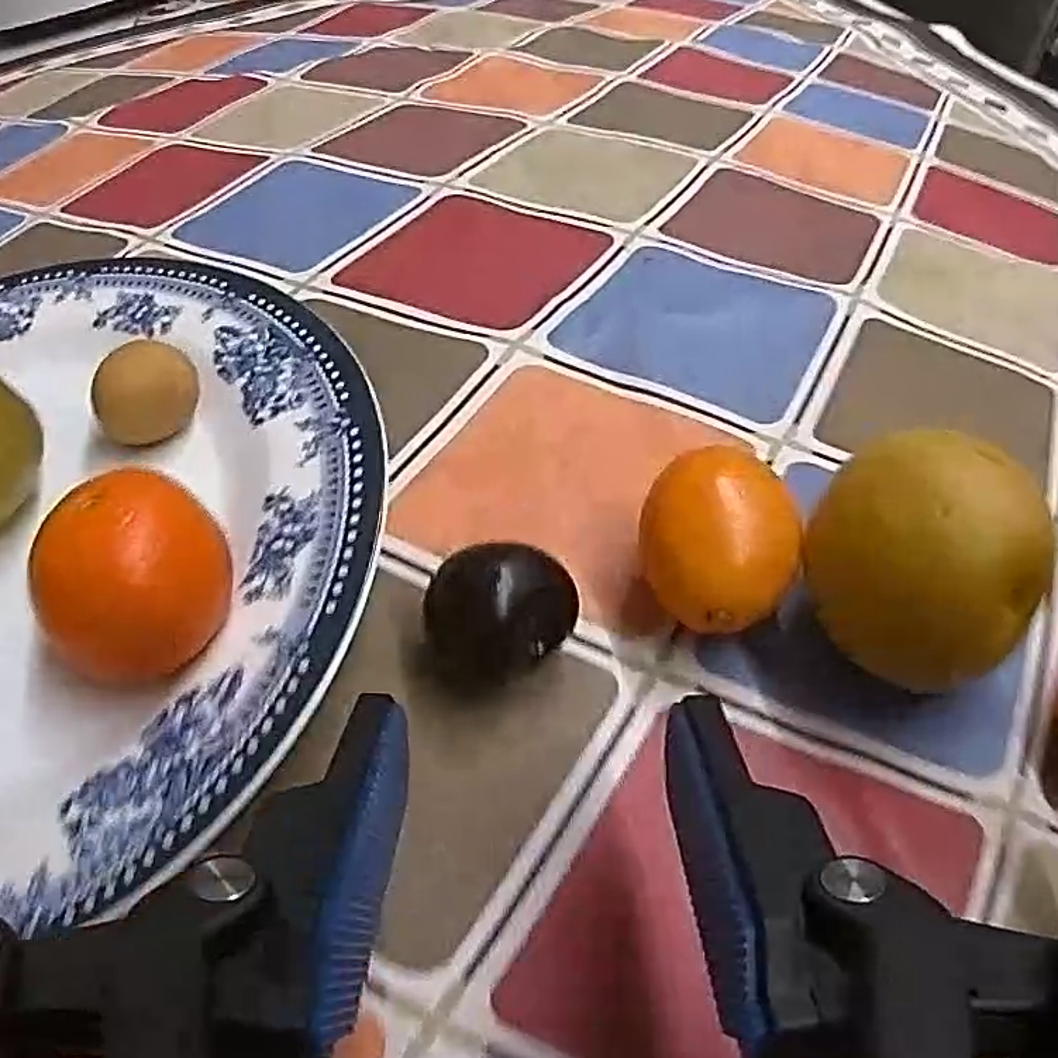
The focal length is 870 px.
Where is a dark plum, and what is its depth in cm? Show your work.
Position in the image: (500, 607)
Endpoints: (427, 641), (568, 574)
Size in the image = √((568 - 427)² + (641 - 574)²) = 156 px
Actual size ≈ 2.8 cm
Depth = focal length · actual size / size in the image = 870 · 2.8 / 156 = 15.6 cm
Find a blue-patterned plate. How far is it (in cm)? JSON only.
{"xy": [300, 530], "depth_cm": 17.0}
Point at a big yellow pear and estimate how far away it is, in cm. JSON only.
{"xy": [930, 561], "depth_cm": 13.3}
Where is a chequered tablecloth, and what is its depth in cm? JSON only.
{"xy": [688, 333], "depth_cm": 23.8}
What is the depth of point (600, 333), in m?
0.237
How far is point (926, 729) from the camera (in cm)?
15.2
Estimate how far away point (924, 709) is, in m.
0.155
